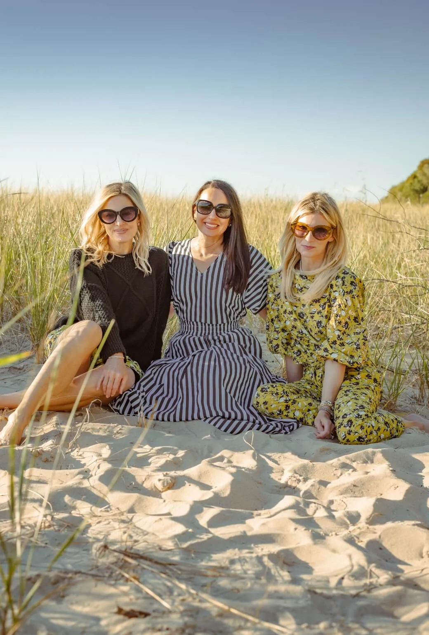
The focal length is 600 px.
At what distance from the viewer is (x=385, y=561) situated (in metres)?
1.70

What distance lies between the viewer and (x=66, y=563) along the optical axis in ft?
5.07

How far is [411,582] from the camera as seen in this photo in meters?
1.58

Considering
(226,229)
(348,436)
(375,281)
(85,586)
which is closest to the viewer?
(85,586)

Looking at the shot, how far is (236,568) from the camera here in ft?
5.19

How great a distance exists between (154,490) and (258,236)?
4451 mm

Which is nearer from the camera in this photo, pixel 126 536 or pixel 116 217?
pixel 126 536

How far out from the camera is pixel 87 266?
304cm

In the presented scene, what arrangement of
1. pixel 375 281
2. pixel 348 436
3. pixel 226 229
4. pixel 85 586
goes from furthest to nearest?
pixel 375 281 → pixel 226 229 → pixel 348 436 → pixel 85 586

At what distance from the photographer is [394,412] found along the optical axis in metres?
3.42

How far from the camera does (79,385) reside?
2.88m

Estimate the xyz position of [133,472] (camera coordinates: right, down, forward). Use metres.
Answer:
(-0.29, 0.56, 2.18)

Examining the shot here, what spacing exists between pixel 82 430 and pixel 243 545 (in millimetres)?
1141

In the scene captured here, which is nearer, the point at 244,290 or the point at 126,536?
the point at 126,536

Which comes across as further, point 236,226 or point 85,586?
point 236,226

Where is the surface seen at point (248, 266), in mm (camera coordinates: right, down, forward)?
(182, -267, 3168)

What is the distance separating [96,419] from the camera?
2.85 meters

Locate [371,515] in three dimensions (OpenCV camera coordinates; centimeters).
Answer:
(51, 64, 193)

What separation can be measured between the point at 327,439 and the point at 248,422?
1.24 feet

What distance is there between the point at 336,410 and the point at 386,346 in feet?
5.13

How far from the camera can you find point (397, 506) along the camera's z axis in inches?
79.4

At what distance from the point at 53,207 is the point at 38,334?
6.00ft

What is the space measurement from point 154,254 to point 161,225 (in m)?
1.62
